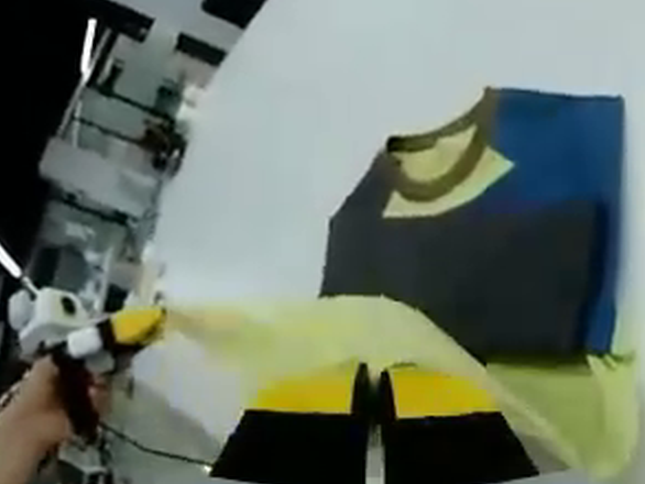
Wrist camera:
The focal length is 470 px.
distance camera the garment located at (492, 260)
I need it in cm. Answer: 29 cm
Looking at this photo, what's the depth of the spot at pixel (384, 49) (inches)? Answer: 21 in
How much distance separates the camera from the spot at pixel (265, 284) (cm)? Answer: 66 cm
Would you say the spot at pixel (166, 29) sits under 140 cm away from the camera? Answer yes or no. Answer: No
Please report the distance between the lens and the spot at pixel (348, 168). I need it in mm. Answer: 534 mm
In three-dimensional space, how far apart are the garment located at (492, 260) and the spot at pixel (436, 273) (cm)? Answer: 5 cm
